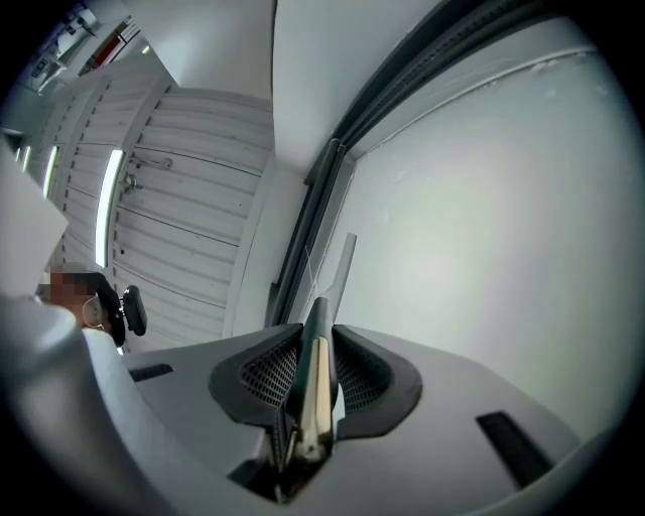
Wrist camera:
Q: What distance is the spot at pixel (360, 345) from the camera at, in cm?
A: 7.2
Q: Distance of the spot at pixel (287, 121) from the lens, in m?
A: 0.493
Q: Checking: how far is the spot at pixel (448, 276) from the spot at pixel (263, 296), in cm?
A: 131.8
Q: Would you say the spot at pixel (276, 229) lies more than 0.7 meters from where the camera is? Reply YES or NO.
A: YES
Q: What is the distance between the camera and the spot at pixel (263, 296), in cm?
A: 123.6
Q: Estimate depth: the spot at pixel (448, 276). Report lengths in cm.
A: 14.3
